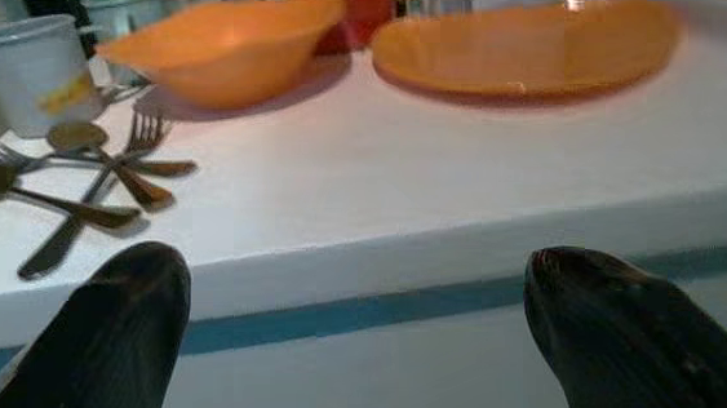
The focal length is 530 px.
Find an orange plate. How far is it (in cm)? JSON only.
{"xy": [532, 35], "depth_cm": 44.7}
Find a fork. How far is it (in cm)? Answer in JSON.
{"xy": [149, 132], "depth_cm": 37.7}
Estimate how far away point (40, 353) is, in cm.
6.4
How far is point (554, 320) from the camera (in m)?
0.089
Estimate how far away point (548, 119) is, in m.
0.308
